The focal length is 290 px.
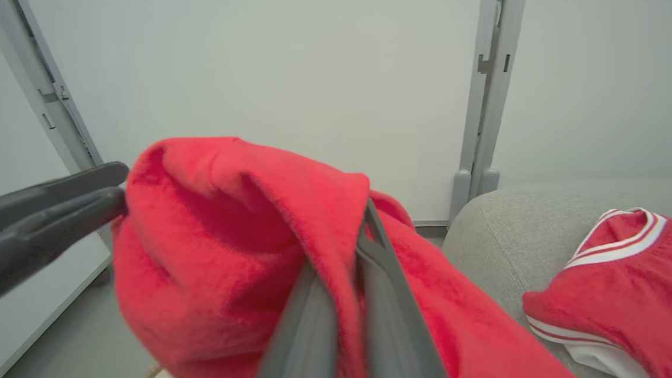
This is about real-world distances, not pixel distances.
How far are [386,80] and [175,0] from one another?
46.1cm

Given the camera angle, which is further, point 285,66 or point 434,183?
point 434,183

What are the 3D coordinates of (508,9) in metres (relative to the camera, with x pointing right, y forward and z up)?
(0.331, 0.524, 0.344)

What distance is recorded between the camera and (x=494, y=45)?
56.4 centimetres

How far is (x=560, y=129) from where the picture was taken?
2.073 ft

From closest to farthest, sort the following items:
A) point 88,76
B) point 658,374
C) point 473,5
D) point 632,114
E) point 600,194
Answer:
1. point 658,374
2. point 600,194
3. point 473,5
4. point 632,114
5. point 88,76

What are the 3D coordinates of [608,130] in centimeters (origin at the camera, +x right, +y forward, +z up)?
(61.9, 61.9, 13.2)

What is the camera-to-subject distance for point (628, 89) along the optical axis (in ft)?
1.87

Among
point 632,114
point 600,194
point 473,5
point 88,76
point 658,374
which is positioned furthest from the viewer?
point 88,76

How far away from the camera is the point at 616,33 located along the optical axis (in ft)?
1.71

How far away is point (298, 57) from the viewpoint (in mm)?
606

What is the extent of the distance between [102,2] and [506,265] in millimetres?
869

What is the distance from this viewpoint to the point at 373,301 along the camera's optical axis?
0.216 ft

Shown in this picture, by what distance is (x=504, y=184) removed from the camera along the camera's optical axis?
0.72 m

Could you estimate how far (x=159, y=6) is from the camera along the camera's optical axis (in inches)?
22.56

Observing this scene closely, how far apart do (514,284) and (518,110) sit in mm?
465

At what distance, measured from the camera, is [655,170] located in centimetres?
65.5

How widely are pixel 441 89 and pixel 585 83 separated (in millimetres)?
298

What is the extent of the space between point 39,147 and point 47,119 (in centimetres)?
6.7

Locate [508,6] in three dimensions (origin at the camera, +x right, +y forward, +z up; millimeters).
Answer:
(328, 521, 347)

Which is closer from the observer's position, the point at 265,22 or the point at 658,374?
the point at 658,374

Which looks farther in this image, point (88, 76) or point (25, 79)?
point (88, 76)

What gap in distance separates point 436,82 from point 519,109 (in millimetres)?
195
